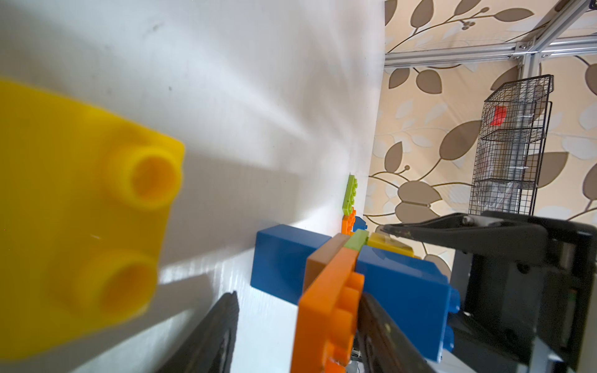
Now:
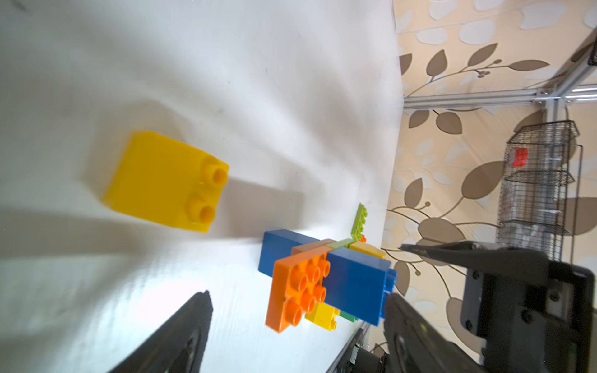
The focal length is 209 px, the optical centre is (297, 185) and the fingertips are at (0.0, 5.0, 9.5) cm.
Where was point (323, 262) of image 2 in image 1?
[355, 277]
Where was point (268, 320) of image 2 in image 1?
out of view
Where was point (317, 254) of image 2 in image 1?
[347, 267]
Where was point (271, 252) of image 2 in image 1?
[268, 260]
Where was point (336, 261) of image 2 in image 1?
[369, 271]
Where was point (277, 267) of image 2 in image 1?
[305, 311]
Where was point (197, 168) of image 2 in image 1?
[93, 158]
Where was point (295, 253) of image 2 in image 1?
[317, 270]
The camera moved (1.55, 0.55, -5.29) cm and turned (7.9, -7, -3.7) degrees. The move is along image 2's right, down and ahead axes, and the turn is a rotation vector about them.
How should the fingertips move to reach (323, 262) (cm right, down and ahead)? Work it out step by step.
Match in image 1: (355, 277)
Lens distortion: small
Corrected for the turn = (355, 277) rotated by (-7.9, 7, 3.7) degrees = (382, 324)
Disparity in y = 324 - 262 = 62 px
Pixels from centre = 324 - 185 = 139 px
Depth = (focal length * move down - pixels from centre * move ahead) / disparity = (209 * 0.55 - 139 * (-5.29)) / 62 = (114.95 - (-735.31)) / 62 = 850.26 / 62 = 13.7 cm
Right of the camera: about 1.7 cm
Down from the camera: about 4.7 cm
From the fingertips = (right, down, depth) - fingertips = (1.7, 4.7, 13.7) - (0.0, 5.0, 9.5) = (1.7, -0.3, 4.2) cm
Is that point where the fingertips would close? no
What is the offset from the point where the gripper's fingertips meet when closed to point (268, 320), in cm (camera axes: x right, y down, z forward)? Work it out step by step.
Match in image 1: out of view, so can't triangulate
Depth by eye: about 10.5 cm
Right of the camera: about -1.5 cm
Down from the camera: about 6.4 cm
From the fingertips = (right, down, depth) - fingertips = (-1.5, 6.4, 10.5) - (0.0, 5.0, 9.5) = (-1.5, 1.4, 1.0) cm
Is that point where the fingertips would close? maybe
